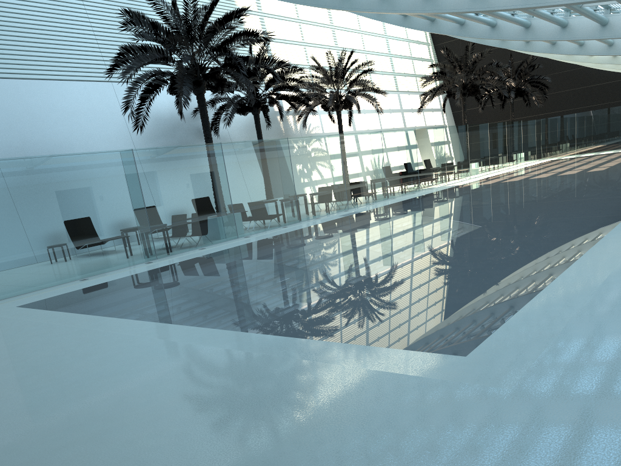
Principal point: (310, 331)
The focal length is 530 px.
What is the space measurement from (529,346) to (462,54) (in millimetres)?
41387

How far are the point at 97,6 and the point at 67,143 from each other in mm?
5819

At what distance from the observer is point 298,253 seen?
36.7 feet

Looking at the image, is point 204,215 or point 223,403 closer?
point 223,403

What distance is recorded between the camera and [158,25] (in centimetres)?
1423

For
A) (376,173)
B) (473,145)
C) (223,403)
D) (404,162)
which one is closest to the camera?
(223,403)

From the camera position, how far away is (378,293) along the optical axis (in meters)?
6.83

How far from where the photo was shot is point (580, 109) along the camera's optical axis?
3555cm

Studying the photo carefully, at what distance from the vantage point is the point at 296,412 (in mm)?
3710

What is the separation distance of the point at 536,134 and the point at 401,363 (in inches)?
1449

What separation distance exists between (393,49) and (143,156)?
28.6 m

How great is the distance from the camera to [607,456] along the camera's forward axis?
270cm

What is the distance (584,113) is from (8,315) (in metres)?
36.9

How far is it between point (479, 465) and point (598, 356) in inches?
68.2

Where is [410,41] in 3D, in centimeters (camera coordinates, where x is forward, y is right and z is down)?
(3728, 703, -2043)

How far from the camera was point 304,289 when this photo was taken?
7.73 meters

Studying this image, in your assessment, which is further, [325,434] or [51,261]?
[51,261]

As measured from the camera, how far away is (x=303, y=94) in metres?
20.9

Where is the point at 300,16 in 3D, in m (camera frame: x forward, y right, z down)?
(28.39, -0.54, -16.93)

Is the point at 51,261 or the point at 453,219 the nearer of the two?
the point at 51,261

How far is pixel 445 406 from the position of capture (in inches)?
137

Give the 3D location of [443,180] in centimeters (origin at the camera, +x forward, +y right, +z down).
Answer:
(2525, 636, -720)

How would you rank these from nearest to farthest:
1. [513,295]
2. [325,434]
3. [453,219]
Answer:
1. [325,434]
2. [513,295]
3. [453,219]
